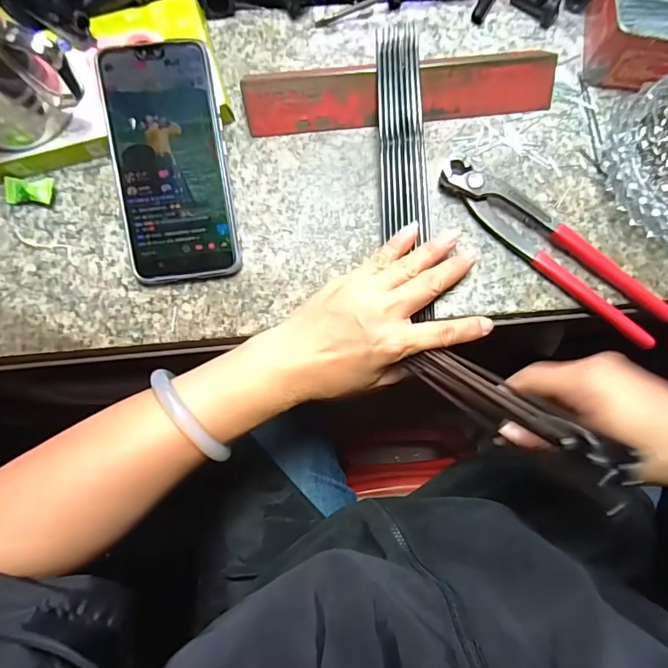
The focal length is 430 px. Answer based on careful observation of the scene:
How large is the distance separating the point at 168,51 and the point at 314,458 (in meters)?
0.37

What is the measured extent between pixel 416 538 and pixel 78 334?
30.8cm

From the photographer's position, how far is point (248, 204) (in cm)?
34.0

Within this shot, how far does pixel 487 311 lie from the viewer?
313 mm

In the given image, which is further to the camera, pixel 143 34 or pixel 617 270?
pixel 143 34

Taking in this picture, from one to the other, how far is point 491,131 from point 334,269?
165 millimetres

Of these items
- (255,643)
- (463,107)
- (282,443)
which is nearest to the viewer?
(255,643)

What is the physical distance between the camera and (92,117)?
0.34 m

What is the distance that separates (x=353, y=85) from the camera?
33.0cm

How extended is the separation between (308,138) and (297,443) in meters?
0.28

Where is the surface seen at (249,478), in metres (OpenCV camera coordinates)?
(-0.082, 0.146, 0.440)

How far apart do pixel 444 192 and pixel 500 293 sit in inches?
3.48

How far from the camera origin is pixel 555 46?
34.4cm

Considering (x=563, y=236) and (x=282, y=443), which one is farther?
(x=282, y=443)

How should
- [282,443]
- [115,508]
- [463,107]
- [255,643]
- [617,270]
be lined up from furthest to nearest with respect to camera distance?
[282,443] → [463,107] → [617,270] → [115,508] → [255,643]

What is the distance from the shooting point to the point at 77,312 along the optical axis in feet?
1.10

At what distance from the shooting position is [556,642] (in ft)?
0.69

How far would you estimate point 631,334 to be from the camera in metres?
0.29

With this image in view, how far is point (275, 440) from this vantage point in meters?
0.44

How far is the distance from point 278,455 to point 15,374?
559mm

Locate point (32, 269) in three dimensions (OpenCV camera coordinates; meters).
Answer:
(-0.215, -0.045, 0.346)

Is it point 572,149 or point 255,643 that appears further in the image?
point 572,149

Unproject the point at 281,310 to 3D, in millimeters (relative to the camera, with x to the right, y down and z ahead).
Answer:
(-36, -16, 325)
